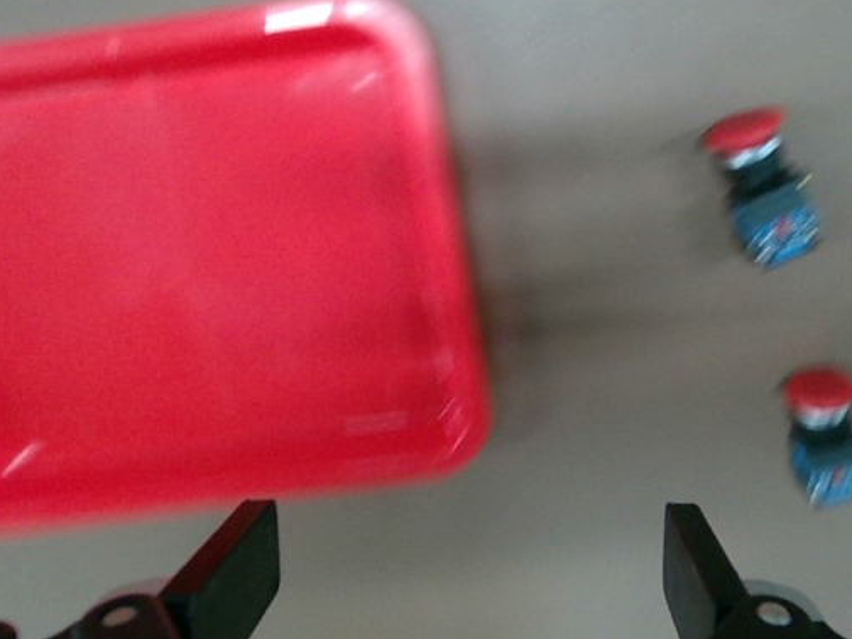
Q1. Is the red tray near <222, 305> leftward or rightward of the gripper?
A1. Left.

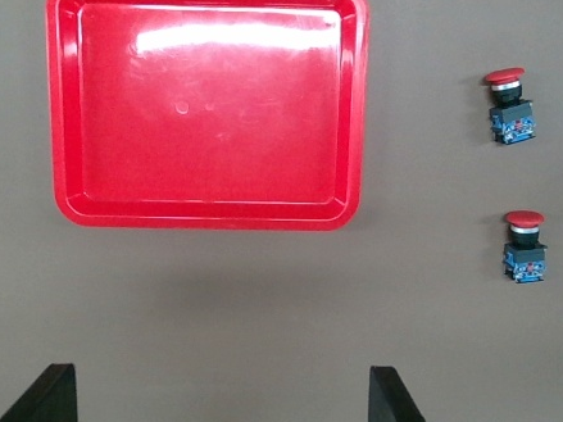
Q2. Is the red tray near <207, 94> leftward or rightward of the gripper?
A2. Left.

